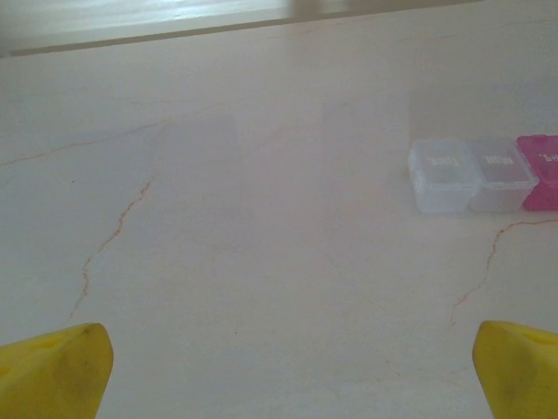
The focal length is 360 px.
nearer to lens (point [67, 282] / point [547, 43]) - Point [67, 282].
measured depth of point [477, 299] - 0.16 m.
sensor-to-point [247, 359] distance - 0.16 m.
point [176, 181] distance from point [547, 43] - 0.33 m.
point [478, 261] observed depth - 0.18 m.
